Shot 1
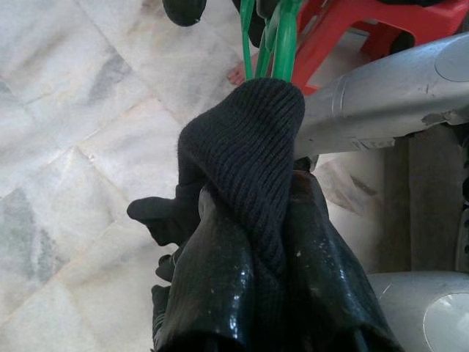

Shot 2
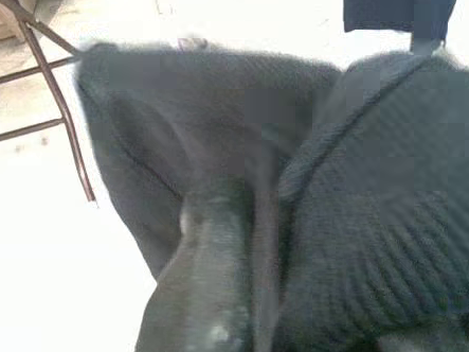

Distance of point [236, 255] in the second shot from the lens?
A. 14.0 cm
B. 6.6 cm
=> B
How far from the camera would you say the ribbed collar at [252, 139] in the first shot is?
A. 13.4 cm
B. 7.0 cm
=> B
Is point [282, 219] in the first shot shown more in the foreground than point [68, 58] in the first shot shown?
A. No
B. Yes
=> B
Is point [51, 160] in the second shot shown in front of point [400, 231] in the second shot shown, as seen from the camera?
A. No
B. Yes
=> A
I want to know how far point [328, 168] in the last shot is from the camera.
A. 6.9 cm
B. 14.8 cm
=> A
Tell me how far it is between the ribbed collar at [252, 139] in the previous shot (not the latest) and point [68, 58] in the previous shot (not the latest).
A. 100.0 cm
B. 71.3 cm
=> A
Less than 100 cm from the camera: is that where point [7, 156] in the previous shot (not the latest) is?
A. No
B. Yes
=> B
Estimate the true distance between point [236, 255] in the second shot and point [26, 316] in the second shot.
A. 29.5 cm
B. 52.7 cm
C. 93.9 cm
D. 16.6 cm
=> C
